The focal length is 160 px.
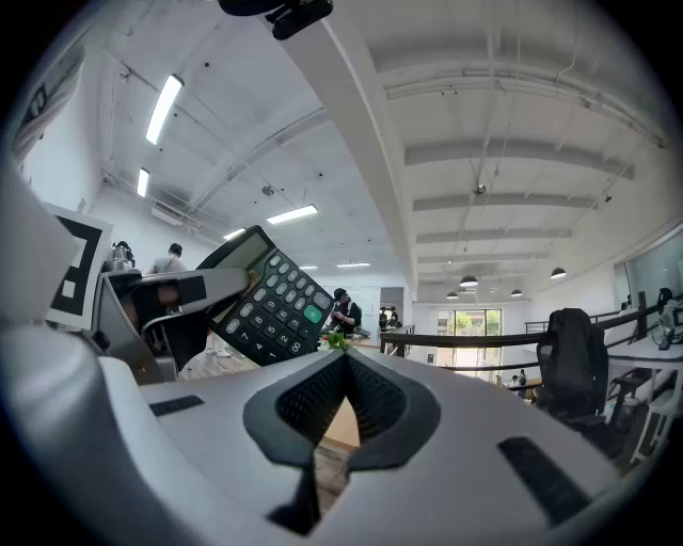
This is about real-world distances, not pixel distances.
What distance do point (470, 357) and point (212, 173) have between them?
11843 mm

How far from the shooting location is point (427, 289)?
7.197 metres

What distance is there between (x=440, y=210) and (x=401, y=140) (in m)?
2.182

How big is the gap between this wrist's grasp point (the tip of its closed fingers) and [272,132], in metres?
2.978

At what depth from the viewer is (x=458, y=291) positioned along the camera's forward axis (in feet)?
21.445

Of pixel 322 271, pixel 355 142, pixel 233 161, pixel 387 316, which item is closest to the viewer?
pixel 355 142

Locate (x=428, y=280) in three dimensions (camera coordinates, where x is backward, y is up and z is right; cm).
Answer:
(-730.4, -47.2, 409.4)

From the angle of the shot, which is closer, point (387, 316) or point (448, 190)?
point (448, 190)

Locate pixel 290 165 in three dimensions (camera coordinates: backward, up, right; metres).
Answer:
(-2.750, 2.061, -1.034)

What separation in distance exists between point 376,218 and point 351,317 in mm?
2853

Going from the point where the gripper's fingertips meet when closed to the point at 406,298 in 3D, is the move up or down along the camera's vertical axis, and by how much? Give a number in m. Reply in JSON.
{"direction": "down", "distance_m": 1.018}

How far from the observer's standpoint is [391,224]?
1.733m

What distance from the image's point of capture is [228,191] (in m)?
3.408

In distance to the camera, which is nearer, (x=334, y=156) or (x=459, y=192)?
(x=334, y=156)

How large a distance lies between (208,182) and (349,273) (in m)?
5.973

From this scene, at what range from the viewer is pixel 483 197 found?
2.835m

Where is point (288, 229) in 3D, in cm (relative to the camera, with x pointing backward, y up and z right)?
(-527.2, 141.8, -188.2)

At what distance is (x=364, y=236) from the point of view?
5298 mm

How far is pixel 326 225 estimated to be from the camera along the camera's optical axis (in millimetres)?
4869

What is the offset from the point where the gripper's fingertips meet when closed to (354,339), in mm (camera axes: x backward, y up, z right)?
(-2263, -999, 176)

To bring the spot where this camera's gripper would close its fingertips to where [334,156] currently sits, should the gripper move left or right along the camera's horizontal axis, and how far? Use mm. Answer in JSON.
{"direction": "left", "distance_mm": 158}

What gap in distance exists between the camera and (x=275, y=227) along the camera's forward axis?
519.2 cm

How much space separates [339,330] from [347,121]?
2624mm

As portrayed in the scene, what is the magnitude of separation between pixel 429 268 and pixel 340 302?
5.500 metres

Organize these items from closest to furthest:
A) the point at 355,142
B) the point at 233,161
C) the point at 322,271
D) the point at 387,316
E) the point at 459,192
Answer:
the point at 355,142 → the point at 233,161 → the point at 459,192 → the point at 387,316 → the point at 322,271

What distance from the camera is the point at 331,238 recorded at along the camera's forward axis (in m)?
5.670

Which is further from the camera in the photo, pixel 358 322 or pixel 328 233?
pixel 328 233
